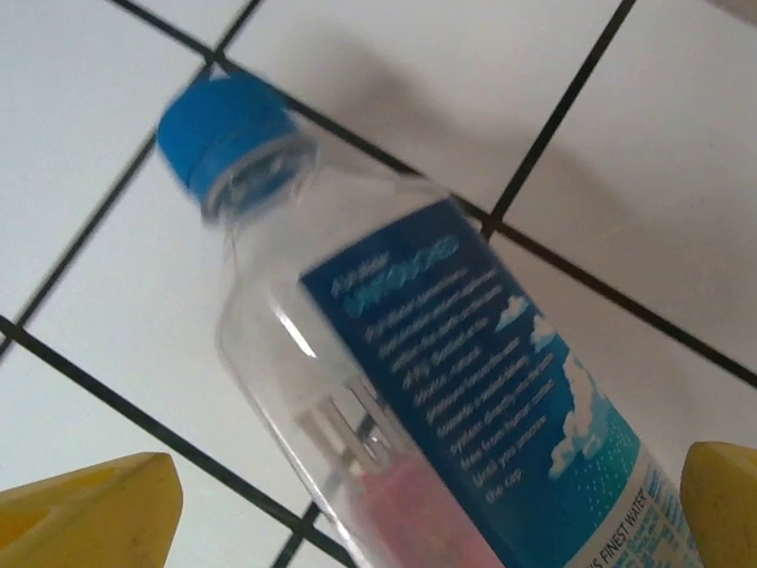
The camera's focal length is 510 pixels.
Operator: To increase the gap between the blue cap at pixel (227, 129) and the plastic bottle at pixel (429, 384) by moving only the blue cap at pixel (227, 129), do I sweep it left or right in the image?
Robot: left
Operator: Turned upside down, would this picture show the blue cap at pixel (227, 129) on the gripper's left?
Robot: no
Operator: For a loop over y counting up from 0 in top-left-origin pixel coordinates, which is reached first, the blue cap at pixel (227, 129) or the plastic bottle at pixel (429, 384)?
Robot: the blue cap
